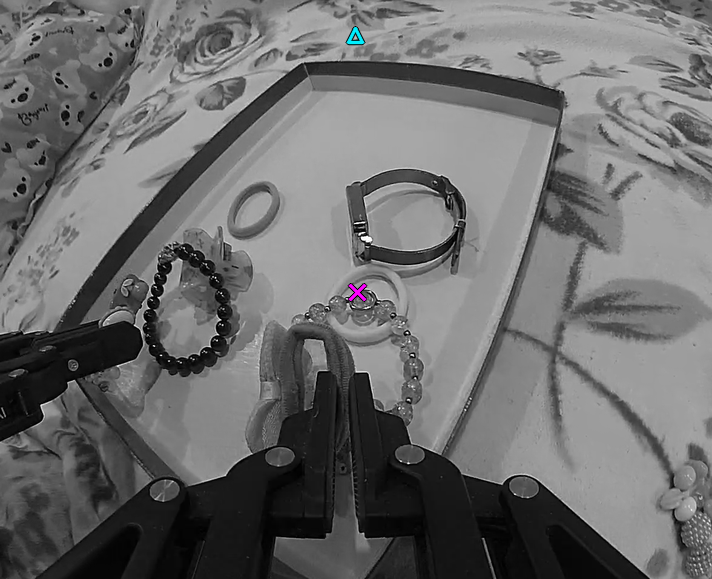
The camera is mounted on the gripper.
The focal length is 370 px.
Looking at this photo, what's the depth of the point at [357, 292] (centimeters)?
16.3 cm.
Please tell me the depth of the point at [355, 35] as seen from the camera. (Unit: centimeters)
34.6 cm.
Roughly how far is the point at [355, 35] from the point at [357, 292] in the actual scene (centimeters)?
33.7 cm.
